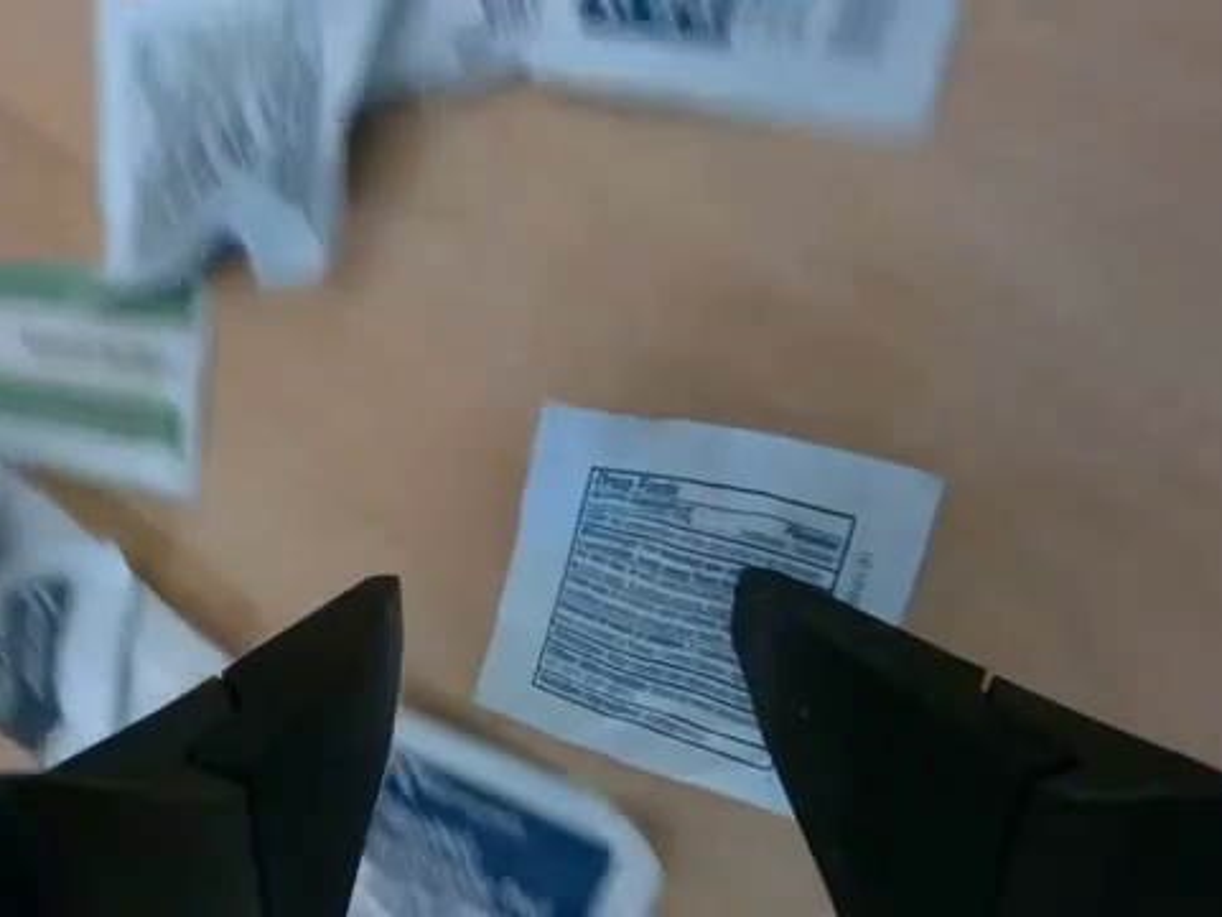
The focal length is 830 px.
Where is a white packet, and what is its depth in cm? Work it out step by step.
Location: (706, 607)
Edge pixels: (661, 774), (746, 431)
Apparent size = √((746 − 661)² + (774 − 431)²) = 353 px
Actual size ≈ 4.8 cm
Depth = focal length × actual size / apparent size = 830 × 4.8 / 353 = 11.3 cm
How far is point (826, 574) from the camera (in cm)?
10.2
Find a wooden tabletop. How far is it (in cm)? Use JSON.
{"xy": [1098, 304], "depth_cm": 9.1}
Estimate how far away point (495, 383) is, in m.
0.113
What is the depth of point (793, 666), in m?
0.090
